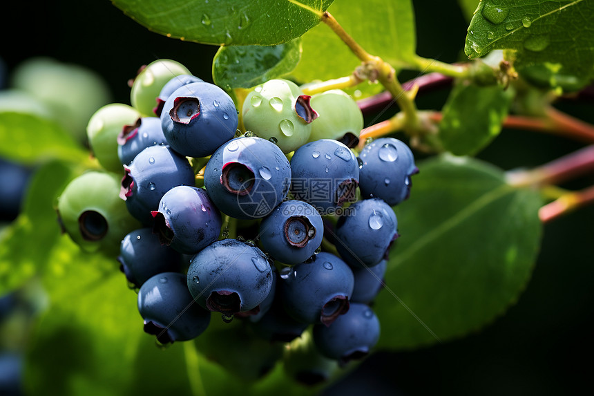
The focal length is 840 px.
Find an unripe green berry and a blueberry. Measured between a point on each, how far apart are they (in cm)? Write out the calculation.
Unripe green berry: at (95, 212), depth ≈ 15.7 cm
Blueberry: at (247, 177), depth ≈ 13.5 cm
Difference in the image plane ≈ 3.0 cm
Depth difference = 15.7 − 13.5 = 2.2 cm
Total distance = √(difference in the image plane² + depth difference²) = √(3.0² + 2.2²) = 3.7 cm
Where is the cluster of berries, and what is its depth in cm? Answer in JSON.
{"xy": [246, 192], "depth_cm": 13.4}
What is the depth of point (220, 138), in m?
0.139
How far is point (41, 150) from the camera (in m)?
0.232
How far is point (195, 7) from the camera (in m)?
0.136
